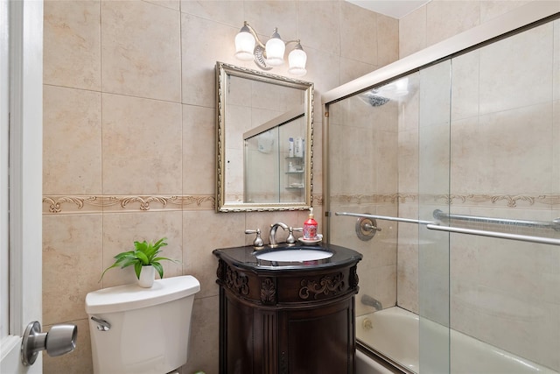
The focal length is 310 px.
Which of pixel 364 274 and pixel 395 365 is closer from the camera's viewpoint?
pixel 395 365

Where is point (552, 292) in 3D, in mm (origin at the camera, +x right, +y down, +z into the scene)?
(988, 384, 1118)

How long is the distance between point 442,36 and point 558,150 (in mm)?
1298

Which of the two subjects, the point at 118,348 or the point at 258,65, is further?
the point at 258,65

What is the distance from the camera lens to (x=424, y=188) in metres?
1.46

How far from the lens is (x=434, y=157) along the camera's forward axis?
1433 millimetres

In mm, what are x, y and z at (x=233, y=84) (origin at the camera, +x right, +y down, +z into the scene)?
(-257, -562, 1692)

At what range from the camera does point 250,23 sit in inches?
70.2

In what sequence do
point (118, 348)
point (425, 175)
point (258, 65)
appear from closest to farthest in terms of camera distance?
1. point (118, 348)
2. point (425, 175)
3. point (258, 65)

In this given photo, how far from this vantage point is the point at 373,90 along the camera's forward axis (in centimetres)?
183

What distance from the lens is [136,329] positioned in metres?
1.23

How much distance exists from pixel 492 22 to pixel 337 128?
0.97 metres

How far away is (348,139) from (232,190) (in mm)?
828

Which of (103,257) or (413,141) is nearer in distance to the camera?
(103,257)

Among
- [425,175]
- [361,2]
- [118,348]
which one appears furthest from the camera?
[361,2]

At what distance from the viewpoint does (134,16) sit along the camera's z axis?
147 cm

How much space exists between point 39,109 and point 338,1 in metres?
2.08

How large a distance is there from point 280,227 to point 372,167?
705mm

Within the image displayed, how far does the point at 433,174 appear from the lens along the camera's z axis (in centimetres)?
143

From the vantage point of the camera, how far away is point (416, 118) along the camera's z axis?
168cm

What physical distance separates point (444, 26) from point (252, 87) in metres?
1.39

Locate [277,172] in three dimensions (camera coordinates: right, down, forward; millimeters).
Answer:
(-13, -89, 1848)

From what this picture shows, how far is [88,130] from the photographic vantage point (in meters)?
1.37
